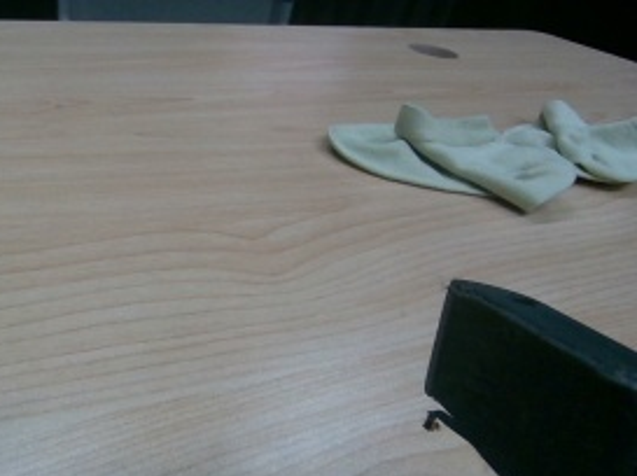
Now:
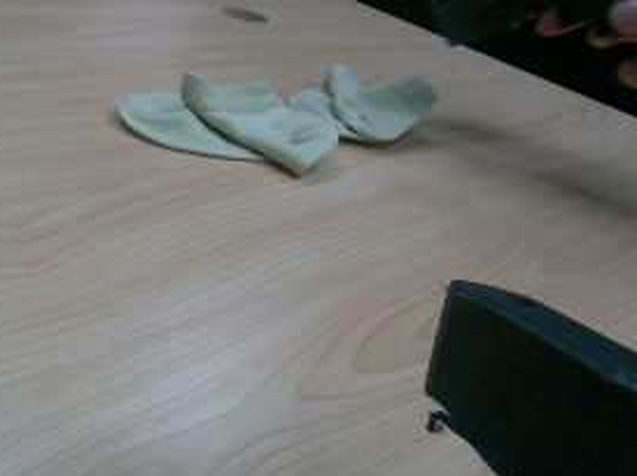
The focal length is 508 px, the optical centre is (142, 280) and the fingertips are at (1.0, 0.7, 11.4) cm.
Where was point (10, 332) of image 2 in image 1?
[264, 333]
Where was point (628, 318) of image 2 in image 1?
out of view
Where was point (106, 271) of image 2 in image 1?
[343, 288]
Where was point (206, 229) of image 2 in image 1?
[435, 258]
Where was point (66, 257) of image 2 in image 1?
[303, 271]
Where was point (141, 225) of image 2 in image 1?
[368, 247]
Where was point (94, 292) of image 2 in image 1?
[336, 306]
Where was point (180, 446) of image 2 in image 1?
[450, 463]
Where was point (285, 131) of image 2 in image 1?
[511, 167]
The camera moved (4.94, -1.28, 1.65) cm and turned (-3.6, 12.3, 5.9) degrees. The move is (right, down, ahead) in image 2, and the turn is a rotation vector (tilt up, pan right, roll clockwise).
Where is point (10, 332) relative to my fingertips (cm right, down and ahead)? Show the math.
Same point in image 1: (264, 333)
Lens distortion: small
Without the rotation = (264, 333) rotated by (3.6, -12.3, -5.9) degrees = (156, 293)
Disparity in x = 156 - 10 = 146 px
Pixels from centre = 156 - 142 = 14 px
Depth = (focal length · move right - pixels from centre · move ahead) / disparity = (508 · 4.94 - 14 · 1.65) / 146 = (2509.52 - 23.1) / 146 = 2486.42 / 146 = 17.0 cm
Right of the camera = (x - centre x) · depth / focal length = (10 - 142) · 17.0 / 508 = -4.4 cm
Down from the camera = (y - centre y) · depth / focal length = (332 - 280) · 17.0 / 508 = 1.7 cm
Offset = (right, down, depth) - fingertips = (-4.4, 1.7, 17.0) - (1.0, 0.7, 11.4) = (-5.4, 1.0, 5.6) cm
Between the fingers? no
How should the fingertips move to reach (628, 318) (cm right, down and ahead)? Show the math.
Same point in image 1: out of view, so can't triangulate
Depth by eye ≈ 23.2 cm
Right of the camera ≈ 22.4 cm
Down from the camera ≈ 1.7 cm
Offset = (right, down, depth) - fingertips = (22.4, 1.7, 23.2) - (1.0, 0.7, 11.4) = (21.4, 1.0, 11.8) cm
Between the fingers? no
